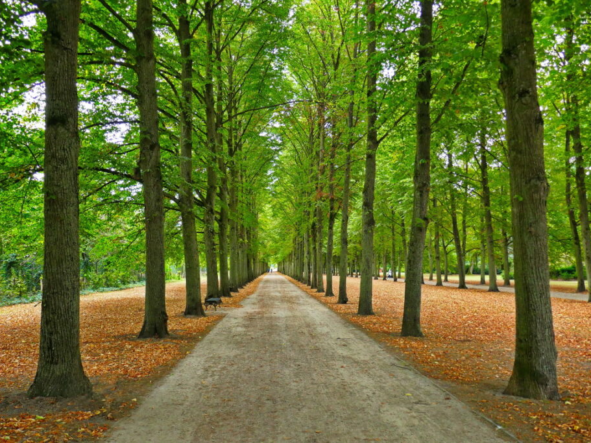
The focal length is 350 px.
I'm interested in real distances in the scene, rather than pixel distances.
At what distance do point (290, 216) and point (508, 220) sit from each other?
16.9 metres

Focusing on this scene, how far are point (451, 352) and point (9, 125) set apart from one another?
12.3 meters

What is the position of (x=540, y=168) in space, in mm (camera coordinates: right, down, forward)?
(3572, -768, 5260)

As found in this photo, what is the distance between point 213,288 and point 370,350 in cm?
1007

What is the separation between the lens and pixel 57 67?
5057 millimetres

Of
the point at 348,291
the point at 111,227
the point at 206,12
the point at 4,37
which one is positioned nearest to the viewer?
the point at 4,37

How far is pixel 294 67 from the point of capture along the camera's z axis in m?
18.6

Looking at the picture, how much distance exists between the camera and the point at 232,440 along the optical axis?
386 centimetres

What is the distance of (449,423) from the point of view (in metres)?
4.39

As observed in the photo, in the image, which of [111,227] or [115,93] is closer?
[115,93]

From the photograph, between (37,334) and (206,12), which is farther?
(206,12)

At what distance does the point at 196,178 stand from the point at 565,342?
46.5 feet

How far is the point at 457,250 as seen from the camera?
94.8ft

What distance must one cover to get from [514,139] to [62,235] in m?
6.88

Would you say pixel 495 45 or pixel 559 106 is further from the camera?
pixel 559 106

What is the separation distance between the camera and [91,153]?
9500mm

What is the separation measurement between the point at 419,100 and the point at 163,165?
22.3ft

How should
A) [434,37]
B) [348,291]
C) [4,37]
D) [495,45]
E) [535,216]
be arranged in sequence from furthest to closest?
[348,291], [434,37], [495,45], [535,216], [4,37]

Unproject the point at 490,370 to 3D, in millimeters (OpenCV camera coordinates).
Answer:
(3609, 2775, 6652)

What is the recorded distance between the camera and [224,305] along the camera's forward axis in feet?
55.2

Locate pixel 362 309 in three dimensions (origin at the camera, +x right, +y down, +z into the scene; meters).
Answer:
(2.56, 3.38, 13.66)

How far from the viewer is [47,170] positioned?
16.3 feet

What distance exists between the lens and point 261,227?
40300 millimetres
